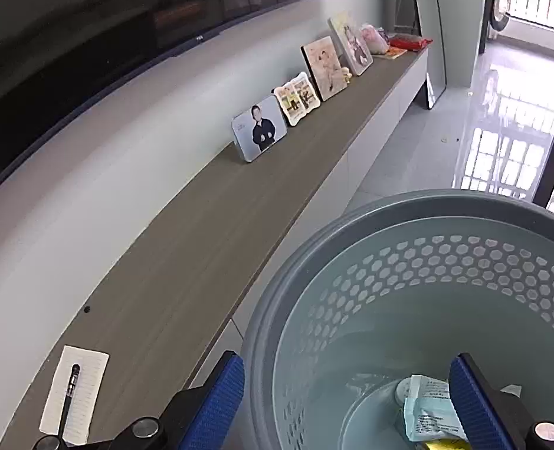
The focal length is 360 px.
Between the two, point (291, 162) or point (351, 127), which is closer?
point (291, 162)

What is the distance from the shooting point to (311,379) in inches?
9.68

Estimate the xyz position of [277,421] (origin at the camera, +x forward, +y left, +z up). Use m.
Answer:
(0.157, 0.003, -0.094)

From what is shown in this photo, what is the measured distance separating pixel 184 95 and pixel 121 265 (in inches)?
15.40

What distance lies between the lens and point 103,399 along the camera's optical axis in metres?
0.50

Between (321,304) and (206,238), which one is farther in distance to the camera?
(206,238)

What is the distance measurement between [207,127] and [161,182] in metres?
0.19

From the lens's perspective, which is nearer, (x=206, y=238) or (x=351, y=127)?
(x=206, y=238)

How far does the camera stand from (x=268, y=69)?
1.01 m

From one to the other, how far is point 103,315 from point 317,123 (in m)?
0.73

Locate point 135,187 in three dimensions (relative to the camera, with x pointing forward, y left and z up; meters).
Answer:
(0.730, 0.304, 0.083)

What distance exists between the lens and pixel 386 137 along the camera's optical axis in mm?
1212

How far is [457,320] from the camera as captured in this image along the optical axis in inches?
11.25

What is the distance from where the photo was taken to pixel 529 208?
209 millimetres

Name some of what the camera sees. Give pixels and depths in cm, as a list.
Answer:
- grey basket [465,218]: 23.7 cm

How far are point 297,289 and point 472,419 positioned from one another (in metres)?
0.14

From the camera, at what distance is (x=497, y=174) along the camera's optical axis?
4.355 ft

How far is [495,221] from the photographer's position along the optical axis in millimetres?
229
